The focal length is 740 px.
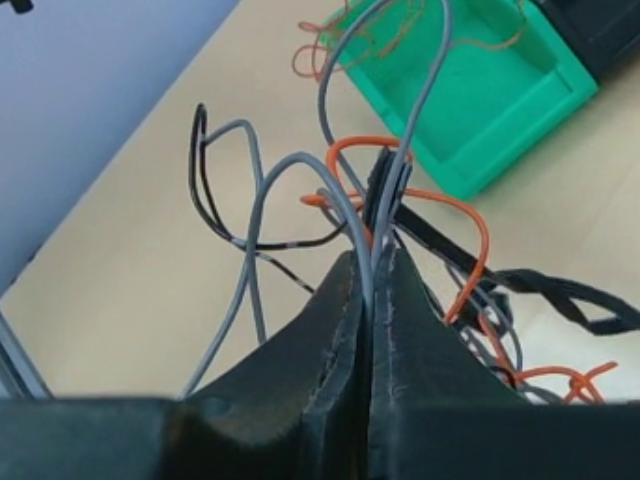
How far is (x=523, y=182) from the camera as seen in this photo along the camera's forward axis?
0.478 metres

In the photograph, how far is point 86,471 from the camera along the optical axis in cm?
3.4

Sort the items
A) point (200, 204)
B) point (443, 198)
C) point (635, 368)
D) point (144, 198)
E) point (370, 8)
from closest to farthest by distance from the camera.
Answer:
point (635, 368) < point (443, 198) < point (370, 8) < point (200, 204) < point (144, 198)

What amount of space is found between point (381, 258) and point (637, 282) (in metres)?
0.316

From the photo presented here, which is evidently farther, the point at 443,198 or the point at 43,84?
the point at 43,84

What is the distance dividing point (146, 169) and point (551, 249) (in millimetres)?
437

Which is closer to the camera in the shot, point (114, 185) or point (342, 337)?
point (342, 337)

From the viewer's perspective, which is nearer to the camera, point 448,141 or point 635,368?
point 635,368

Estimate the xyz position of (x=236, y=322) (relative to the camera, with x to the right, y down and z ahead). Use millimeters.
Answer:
(-62, 61, 574)

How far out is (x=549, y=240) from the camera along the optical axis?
0.448m

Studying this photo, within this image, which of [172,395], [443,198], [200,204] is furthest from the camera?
[200,204]

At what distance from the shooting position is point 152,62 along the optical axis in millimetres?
815

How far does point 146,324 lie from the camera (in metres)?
0.632

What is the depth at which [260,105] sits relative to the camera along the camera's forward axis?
68.4 centimetres

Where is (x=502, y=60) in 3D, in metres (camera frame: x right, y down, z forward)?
(0.136, -0.134, 0.531)

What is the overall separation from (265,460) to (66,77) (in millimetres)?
791

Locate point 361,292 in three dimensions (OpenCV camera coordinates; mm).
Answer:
(7, 8, 117)

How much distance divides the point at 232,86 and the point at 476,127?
295mm

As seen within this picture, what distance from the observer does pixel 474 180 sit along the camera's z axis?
1.512ft

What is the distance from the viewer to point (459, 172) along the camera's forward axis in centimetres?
46.2

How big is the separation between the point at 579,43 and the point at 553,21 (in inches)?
0.86

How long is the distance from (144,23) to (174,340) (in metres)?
0.370

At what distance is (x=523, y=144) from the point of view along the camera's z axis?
45.6cm
